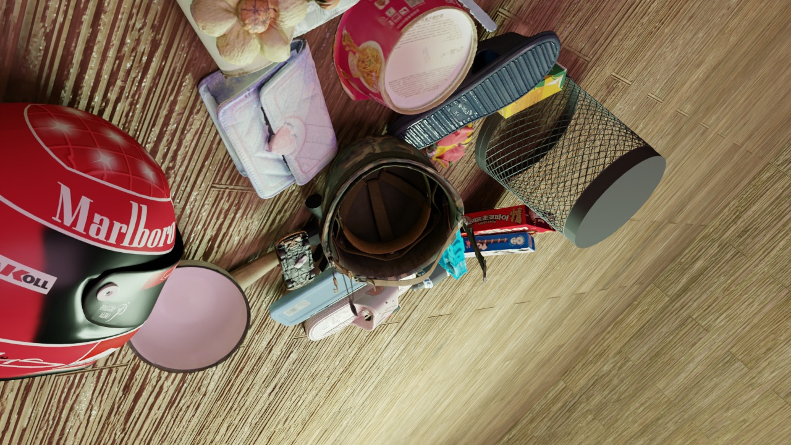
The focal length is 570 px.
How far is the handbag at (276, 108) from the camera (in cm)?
64.5
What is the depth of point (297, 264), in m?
0.766
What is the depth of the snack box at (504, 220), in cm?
108.9
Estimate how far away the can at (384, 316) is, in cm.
116.0
